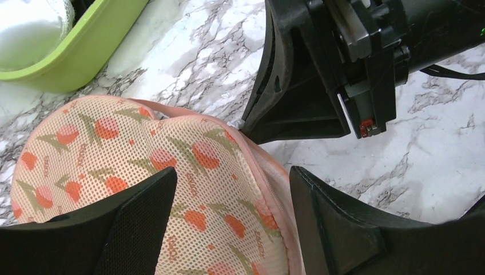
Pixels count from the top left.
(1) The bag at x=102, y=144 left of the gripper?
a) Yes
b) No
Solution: a)
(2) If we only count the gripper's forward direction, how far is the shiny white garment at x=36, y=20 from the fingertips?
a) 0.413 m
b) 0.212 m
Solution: b)
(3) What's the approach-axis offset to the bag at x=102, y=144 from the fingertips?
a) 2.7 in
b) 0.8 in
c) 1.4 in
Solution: a)
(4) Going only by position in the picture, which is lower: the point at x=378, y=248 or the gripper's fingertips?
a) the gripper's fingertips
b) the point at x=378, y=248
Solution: b)
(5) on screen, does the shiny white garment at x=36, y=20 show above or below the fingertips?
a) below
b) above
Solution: b)
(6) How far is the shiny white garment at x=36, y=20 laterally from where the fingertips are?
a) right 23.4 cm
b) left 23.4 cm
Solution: b)
